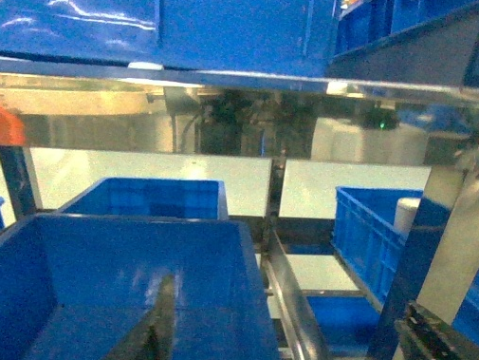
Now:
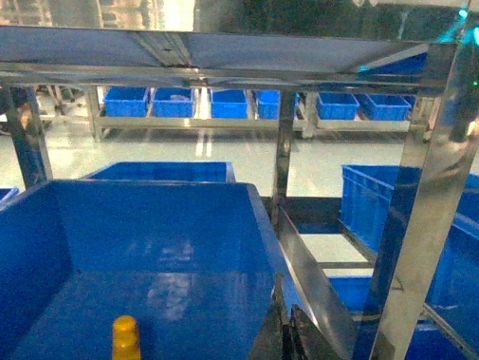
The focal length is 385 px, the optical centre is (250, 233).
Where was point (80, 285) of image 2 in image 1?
[64, 323]
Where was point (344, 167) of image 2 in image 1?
[338, 190]
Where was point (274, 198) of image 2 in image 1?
[266, 219]
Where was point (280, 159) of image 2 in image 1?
[273, 181]
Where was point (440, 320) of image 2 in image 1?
out of view
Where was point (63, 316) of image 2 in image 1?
out of view
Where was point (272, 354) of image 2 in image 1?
on the gripper
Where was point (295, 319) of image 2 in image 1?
on the gripper
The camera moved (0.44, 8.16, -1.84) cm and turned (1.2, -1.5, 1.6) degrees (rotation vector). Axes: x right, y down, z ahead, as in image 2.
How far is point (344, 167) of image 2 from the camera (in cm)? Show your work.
Match in image 1: (338, 190)
Lens distortion: small
Without the rotation = (338, 190) rotated by (-1.2, 1.5, -1.6) degrees = (347, 195)
Shift in y = 195 − 167 = 28 px
Pixels from centre = 195 − 233 = -38 px
Depth = (focal length × move down − pixels from centre × move ahead) ÷ shift = (385 × 8.16 − (-38) × (-1.84)) ÷ 28 = (3141.6 − 69.92) ÷ 28 = 3071.68 ÷ 28 = 109.7 cm
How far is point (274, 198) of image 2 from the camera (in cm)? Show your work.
Match in image 1: (266, 219)
Lens distortion: small
Without the rotation = (266, 219) rotated by (-1.2, 1.5, -1.6) degrees = (276, 226)
Shift in y = 226 − 198 = 28 px
Pixels from centre = 226 − 233 = -7 px
Depth = (focal length × move down − pixels from centre × move ahead) ÷ shift = (385 × 8.16 − (-7) × (-1.84)) ÷ 28 = (3141.6 − 12.88) ÷ 28 = 3128.72 ÷ 28 = 111.7 cm
